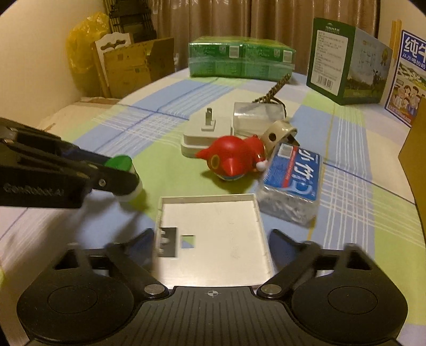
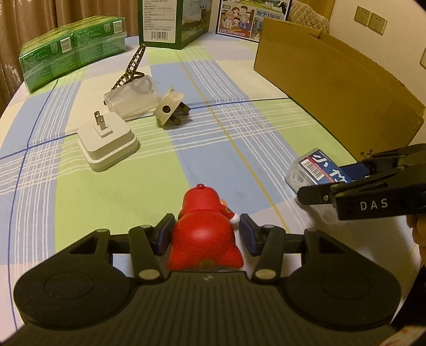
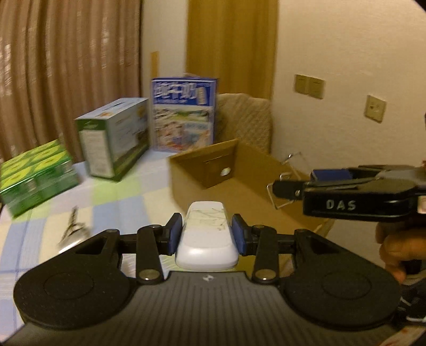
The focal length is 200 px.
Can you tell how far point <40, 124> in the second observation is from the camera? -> 23.2cm
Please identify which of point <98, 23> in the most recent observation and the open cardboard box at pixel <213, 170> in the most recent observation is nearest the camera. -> the open cardboard box at pixel <213, 170> in the most recent observation
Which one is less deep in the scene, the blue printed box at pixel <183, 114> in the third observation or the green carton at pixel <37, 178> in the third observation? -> the green carton
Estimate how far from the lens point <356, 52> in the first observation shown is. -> 27.6cm
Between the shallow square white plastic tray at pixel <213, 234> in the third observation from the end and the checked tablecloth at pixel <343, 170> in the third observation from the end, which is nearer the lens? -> the shallow square white plastic tray
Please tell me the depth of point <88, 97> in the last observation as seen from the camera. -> 118.5cm
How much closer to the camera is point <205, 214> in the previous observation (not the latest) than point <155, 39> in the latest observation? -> 79.7cm
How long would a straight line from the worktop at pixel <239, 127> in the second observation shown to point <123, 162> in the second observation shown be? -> 15.5cm
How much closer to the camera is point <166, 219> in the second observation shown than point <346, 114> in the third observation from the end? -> 21.0cm
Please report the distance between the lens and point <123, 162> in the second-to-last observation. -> 20.7cm
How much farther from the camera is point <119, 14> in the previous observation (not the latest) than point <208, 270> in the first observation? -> 78.5cm
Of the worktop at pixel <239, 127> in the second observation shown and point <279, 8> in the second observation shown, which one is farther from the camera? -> point <279, 8> in the second observation shown
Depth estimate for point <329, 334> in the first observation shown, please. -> 3.3cm
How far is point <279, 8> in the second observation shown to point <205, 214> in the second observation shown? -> 65.6cm
